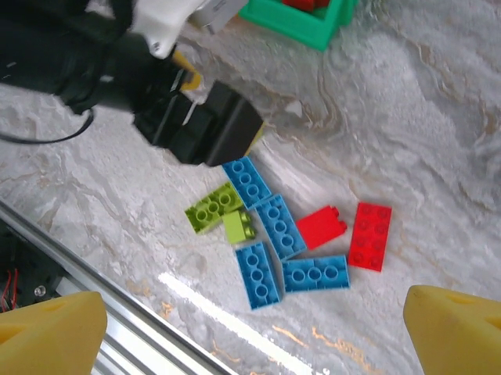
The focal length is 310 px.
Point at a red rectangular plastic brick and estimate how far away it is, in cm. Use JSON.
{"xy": [373, 219], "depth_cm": 29.8}
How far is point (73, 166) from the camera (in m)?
0.430
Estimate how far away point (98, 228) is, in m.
0.400
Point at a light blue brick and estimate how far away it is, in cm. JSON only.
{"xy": [275, 216], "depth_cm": 32.4}
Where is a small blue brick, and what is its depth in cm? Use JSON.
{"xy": [253, 191], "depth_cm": 33.5}
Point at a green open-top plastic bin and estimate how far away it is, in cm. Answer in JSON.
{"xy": [314, 29], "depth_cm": 32.8}
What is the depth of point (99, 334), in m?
0.091
